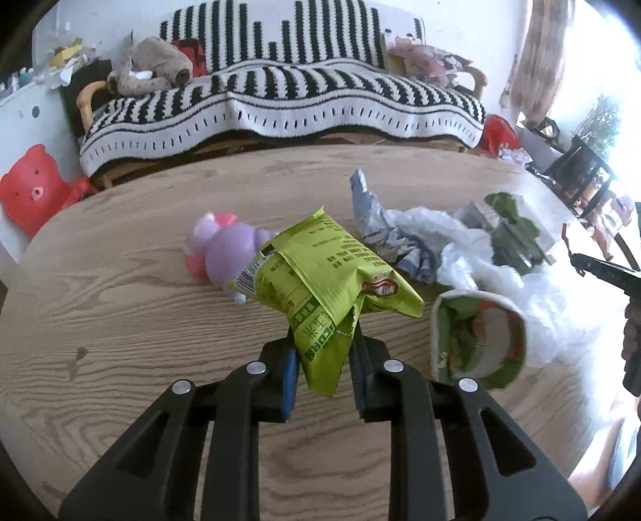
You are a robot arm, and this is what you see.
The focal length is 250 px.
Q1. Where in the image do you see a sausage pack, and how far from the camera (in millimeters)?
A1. can't see any sausage pack

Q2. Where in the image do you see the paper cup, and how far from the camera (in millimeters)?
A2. (x=476, y=336), 128 millimeters

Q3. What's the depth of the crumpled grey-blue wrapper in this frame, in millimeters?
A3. about 207 millimeters

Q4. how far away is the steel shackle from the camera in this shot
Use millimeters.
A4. not in frame

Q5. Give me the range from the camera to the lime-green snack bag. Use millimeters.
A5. about 95 millimeters

